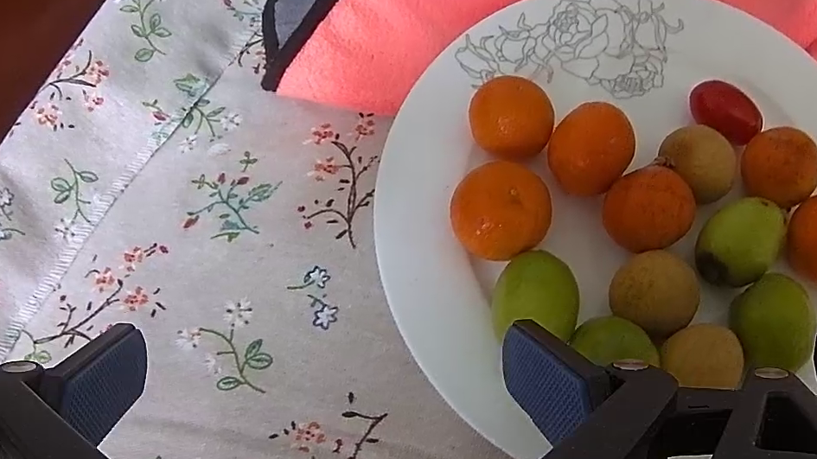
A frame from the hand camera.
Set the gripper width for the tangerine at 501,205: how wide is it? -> Close to 1.3 inches.
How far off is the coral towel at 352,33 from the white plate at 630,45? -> 4.6 inches
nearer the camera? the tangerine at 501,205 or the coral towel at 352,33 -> The tangerine is closer to the camera.
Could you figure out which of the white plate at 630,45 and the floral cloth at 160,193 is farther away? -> The floral cloth is the farther one.
